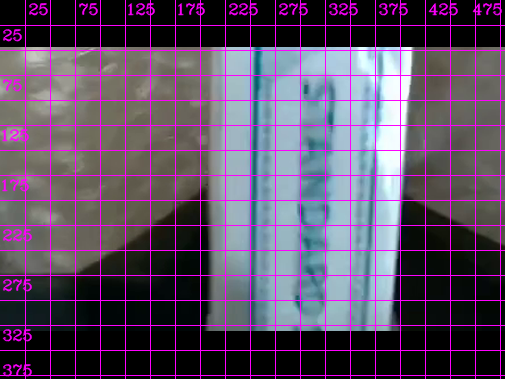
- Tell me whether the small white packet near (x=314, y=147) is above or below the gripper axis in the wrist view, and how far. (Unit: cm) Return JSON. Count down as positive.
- {"down_cm": -3.1}
